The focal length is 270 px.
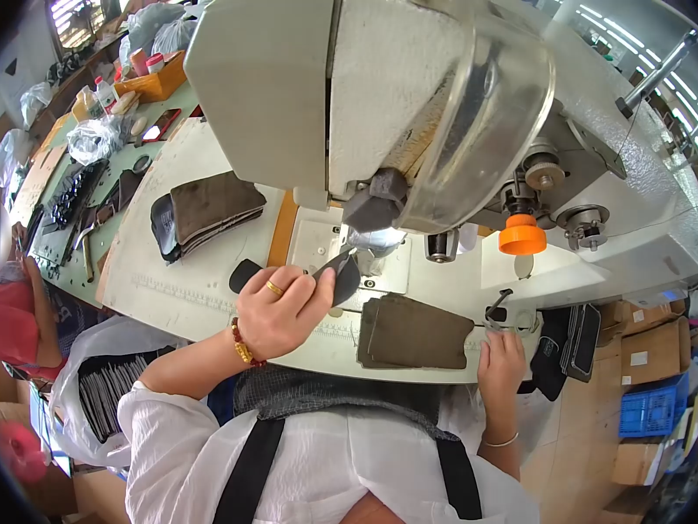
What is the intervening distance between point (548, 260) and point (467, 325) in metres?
0.200

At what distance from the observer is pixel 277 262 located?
45.1 centimetres

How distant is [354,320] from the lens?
17.30 inches

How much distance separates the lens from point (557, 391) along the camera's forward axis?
0.407 meters

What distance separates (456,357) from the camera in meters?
0.421

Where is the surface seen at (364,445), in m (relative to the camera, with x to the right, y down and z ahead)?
(0.015, 0.198, 0.240)

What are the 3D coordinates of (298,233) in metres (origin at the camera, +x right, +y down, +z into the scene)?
(-0.089, -0.050, 0.465)

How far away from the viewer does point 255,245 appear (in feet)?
1.512

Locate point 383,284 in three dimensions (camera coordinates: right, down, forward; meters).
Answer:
(0.057, 0.037, 0.450)

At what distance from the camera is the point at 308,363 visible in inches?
15.98

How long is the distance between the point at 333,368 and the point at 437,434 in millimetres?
199

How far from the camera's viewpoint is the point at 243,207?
41.9 centimetres

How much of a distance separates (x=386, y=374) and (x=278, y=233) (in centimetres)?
30.4

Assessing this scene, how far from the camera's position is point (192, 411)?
0.256 metres

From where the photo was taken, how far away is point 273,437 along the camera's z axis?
228 mm

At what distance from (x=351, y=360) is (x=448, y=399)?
75.0 centimetres
